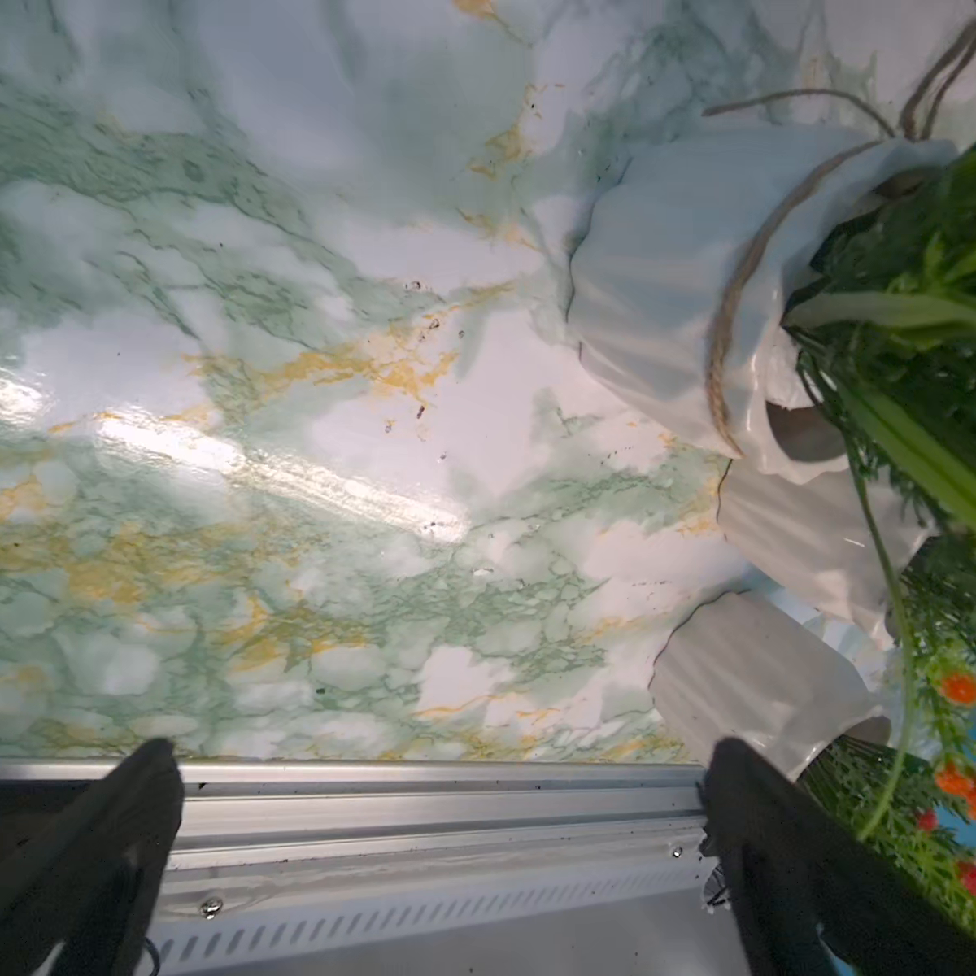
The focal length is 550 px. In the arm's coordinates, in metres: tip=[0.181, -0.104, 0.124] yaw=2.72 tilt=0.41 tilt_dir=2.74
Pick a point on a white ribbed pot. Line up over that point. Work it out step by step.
White ribbed pot: pixel (794, 526)
Going straight down, the gripper lands at: (300, 473)
Error right in the image ≈ 0.207 m
Error up in the image ≈ -0.046 m
Image right, in the arm's axes = (cos(yaw), sin(yaw)) = (cos(2.72), sin(2.72)) = (-0.912, 0.409)
Image up, in the arm's axes = (-sin(yaw), cos(yaw)) = (-0.409, -0.912)
Move = error right × image right + error up × image up = 0.207 × (-0.912, 0.409) + (-0.046) × (-0.409, -0.912) = (-0.170, 0.127) m
Goal = tip + move = (0.181, -0.104) + (-0.170, 0.127) = (0.011, 0.023) m
Distance to move = √((-0.170)² + 0.127²) = 0.212 m
Lined up before the move (within 0.02 m)? 0.212 ≥ 0.02, so no
